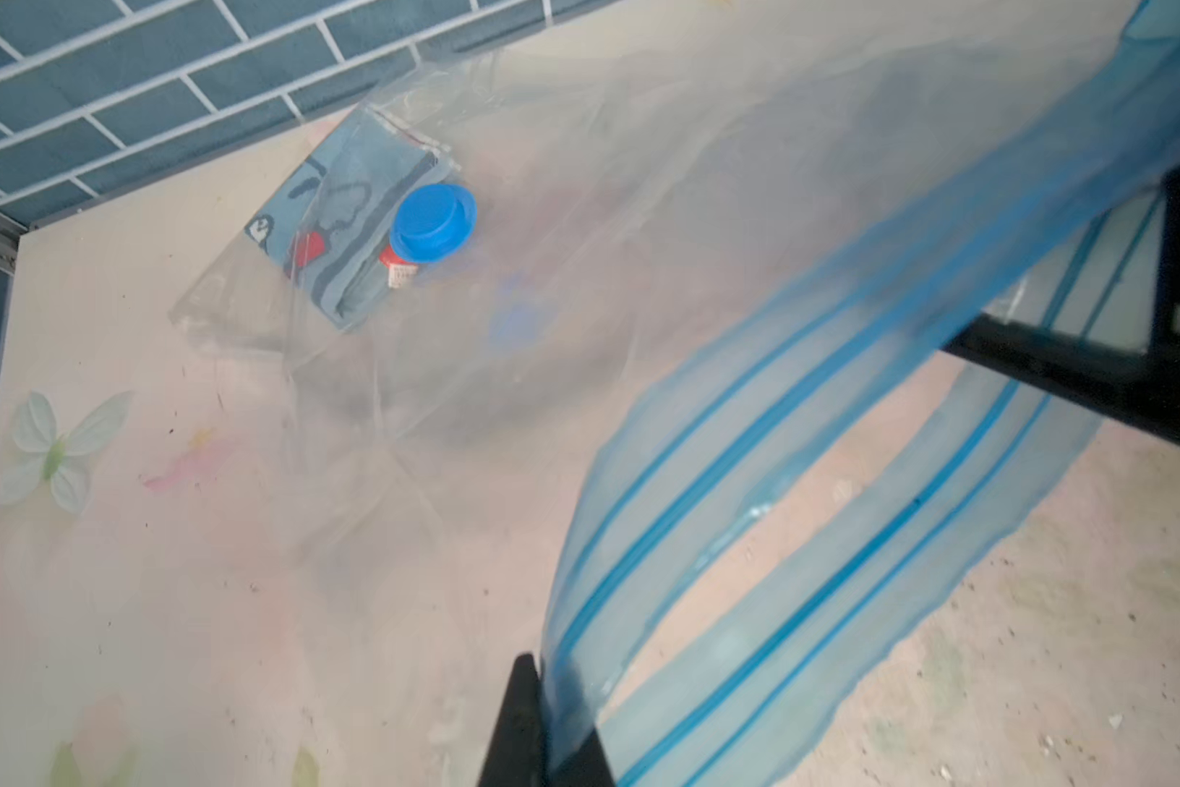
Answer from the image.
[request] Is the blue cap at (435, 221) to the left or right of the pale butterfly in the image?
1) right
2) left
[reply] 1
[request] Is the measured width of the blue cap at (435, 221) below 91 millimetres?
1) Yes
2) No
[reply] 1
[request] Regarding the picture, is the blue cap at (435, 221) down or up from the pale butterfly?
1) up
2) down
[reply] 1
